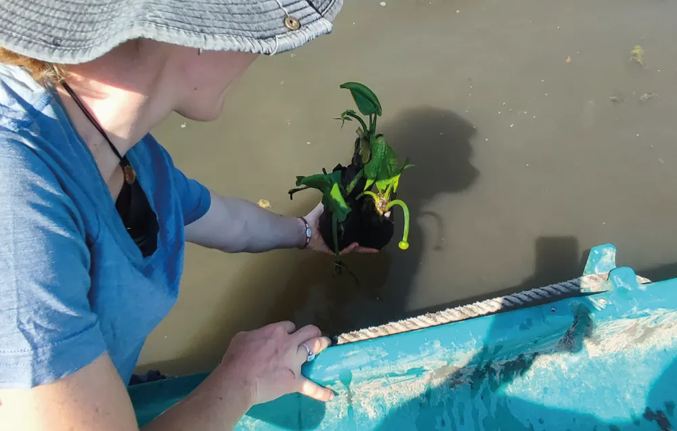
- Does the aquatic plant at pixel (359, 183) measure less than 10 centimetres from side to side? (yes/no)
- No
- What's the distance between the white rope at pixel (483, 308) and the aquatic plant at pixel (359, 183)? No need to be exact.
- ~35 centimetres
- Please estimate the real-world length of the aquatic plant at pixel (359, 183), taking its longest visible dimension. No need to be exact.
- ~30 centimetres
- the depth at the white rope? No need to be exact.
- ~112 centimetres
